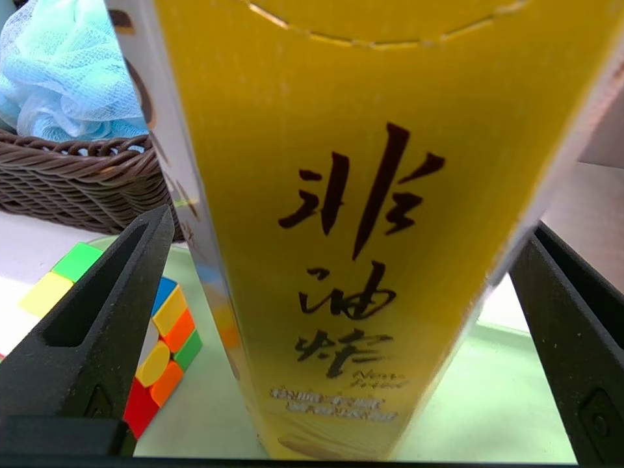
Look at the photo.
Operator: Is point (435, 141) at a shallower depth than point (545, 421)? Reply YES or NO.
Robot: YES.
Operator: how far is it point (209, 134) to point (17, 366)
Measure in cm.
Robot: I'd say 5.7 cm.
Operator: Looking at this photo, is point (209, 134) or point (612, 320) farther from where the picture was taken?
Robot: Point (612, 320), I'd say.
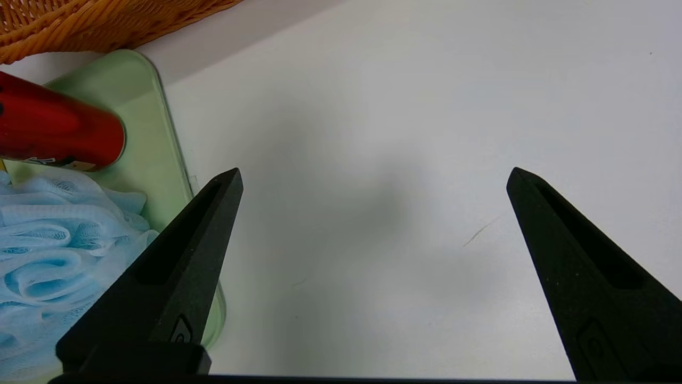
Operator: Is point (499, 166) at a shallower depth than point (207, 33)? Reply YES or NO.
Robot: YES.
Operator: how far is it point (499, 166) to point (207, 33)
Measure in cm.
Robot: I'd say 26.6 cm.
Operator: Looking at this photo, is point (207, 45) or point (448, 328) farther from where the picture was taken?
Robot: Point (207, 45), I'd say.
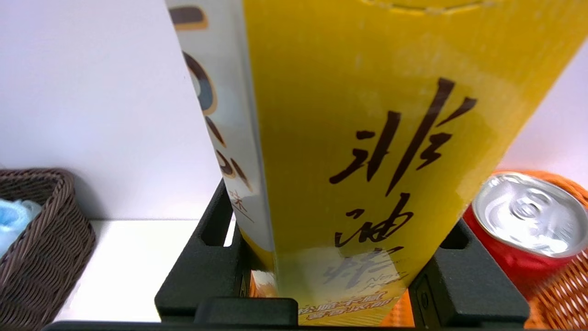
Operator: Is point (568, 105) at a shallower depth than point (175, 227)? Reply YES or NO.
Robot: YES.
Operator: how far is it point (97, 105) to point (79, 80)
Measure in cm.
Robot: I'd say 2.6 cm.
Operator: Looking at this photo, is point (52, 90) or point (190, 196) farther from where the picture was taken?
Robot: Point (190, 196), I'd say.
